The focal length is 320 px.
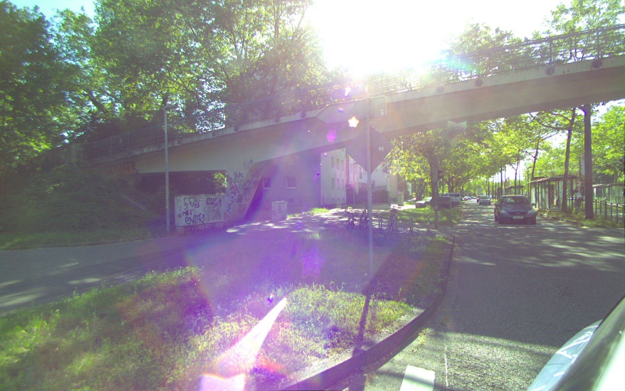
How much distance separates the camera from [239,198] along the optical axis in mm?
16584

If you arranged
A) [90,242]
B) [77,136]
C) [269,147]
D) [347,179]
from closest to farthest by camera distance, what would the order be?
1. [90,242]
2. [269,147]
3. [77,136]
4. [347,179]

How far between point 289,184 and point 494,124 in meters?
22.9

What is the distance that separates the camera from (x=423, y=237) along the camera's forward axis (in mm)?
10171

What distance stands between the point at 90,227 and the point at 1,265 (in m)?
5.04

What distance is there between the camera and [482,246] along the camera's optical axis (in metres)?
9.88

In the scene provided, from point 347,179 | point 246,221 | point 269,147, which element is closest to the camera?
point 269,147

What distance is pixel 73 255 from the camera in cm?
823

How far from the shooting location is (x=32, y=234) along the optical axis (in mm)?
10165

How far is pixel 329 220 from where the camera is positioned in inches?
678

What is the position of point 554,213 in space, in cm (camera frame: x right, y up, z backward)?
(1662, -140, -2181)

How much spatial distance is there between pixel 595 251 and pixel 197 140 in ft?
50.3

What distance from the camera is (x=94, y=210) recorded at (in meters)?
12.7

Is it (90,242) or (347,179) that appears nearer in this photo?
(90,242)

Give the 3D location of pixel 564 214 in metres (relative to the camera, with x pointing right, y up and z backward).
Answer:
(16.14, -1.39, -20.36)

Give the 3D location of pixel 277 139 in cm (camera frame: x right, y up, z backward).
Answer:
(-150, 243, -1553)

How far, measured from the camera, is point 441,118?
13.2 meters

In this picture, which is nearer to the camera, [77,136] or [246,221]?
[246,221]

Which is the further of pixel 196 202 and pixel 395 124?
pixel 395 124

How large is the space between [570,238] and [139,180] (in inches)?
939

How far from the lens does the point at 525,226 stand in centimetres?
1556

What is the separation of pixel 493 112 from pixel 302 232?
28.4 feet

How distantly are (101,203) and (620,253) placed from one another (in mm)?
17345
